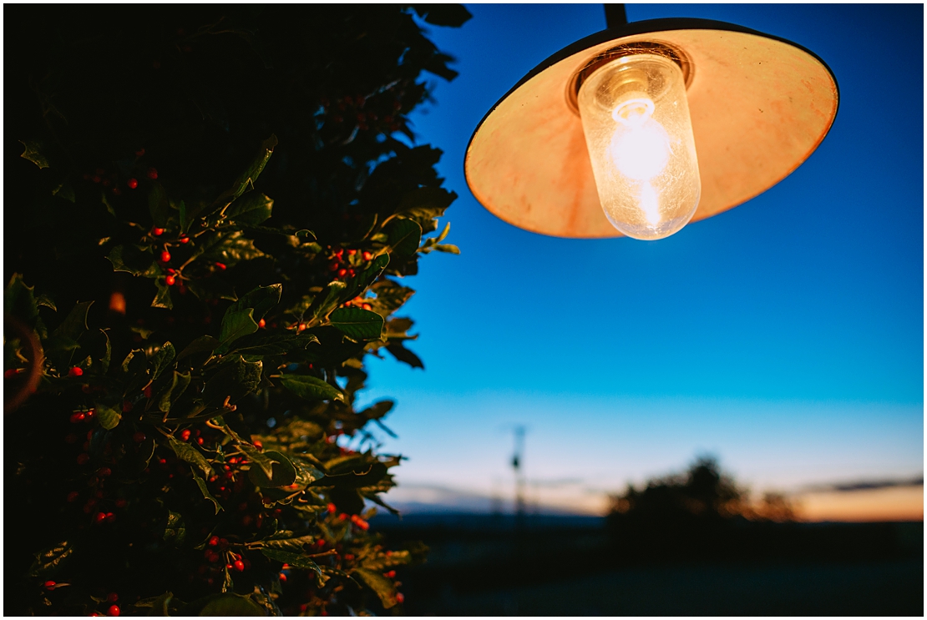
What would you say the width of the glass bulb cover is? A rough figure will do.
About 10cm across.
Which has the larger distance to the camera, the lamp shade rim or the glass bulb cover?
The more distant is the glass bulb cover.
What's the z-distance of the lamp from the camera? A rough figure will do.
It's about 56cm away.
